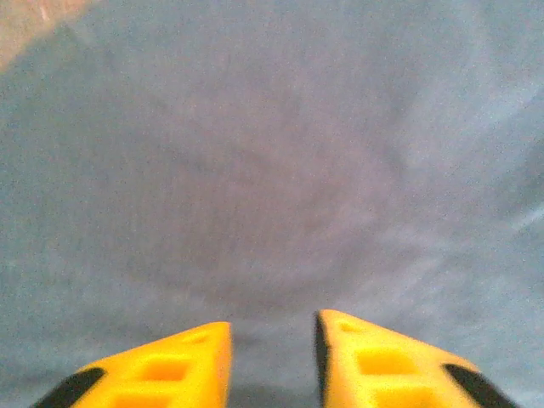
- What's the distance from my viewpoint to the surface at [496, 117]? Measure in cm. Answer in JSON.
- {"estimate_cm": 13.5}
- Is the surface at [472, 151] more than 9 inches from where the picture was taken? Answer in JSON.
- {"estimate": false}
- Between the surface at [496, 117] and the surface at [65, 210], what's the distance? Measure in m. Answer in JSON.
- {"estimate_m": 0.168}
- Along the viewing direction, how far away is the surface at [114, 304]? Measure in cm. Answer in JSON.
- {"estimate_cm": 11.6}
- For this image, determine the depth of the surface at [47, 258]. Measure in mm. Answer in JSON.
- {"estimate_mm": 113}
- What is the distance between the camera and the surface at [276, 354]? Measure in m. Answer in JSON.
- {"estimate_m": 0.123}
